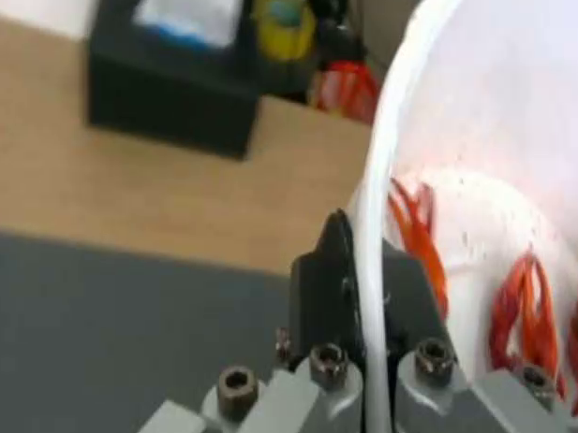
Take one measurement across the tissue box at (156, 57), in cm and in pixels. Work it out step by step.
True size ~ 19.1 cm
Opposite edges: (87, 42), (259, 81)
Apparent size = sqrt((259 - 87)**2 + (81 - 42)**2) = 176 px
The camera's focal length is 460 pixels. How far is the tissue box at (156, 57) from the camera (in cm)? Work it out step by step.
Depth = focal length * true size / apparent size = 460 * 19.1 / 176 = 49.9 cm
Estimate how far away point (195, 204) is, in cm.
55.4
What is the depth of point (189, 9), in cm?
51.5
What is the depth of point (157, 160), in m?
0.566
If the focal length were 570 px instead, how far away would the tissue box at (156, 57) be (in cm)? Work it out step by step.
Depth = focal length * true size / apparent size = 570 * 19.1 / 176 = 61.9 cm
